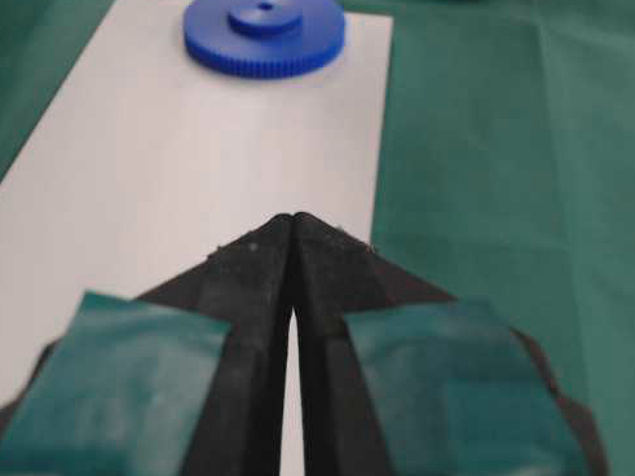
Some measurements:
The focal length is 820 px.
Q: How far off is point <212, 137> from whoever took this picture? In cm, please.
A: Around 48.5 cm.
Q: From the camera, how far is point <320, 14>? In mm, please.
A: Around 562 mm.
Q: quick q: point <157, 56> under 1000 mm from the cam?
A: Yes.
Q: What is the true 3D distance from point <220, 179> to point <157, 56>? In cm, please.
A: The distance is about 13.5 cm.
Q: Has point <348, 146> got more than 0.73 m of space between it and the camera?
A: No.
